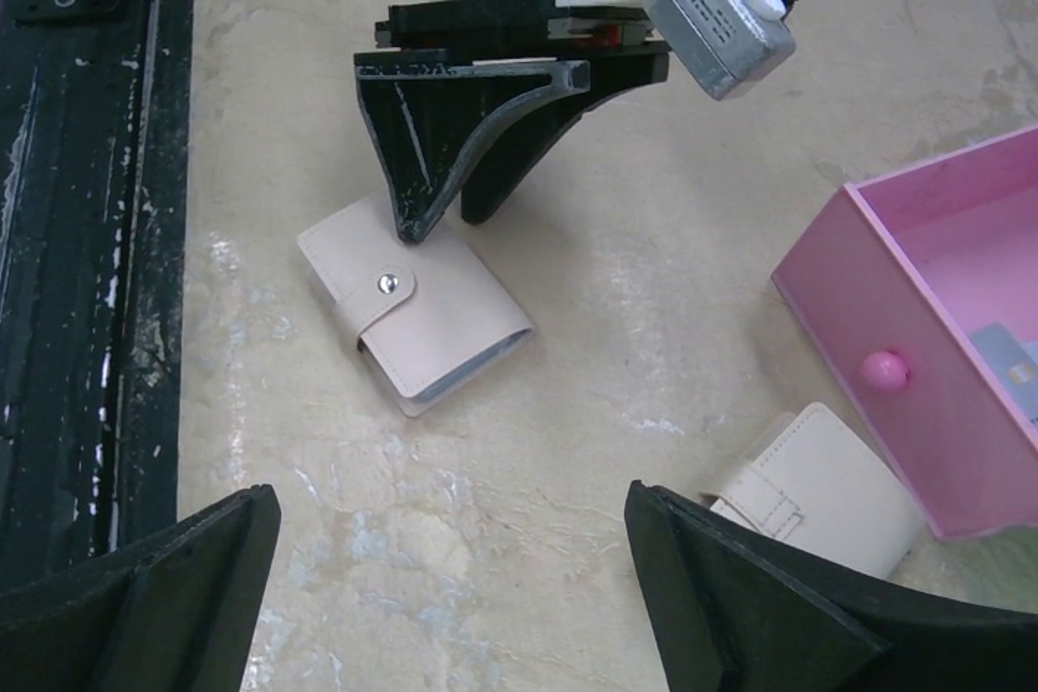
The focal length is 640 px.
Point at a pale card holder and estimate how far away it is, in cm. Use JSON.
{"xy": [429, 317], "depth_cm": 30.0}
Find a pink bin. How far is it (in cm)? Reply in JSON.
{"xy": [932, 256], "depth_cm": 33.9}
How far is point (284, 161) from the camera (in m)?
0.378
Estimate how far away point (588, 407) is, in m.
0.314
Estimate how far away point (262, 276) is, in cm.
34.8
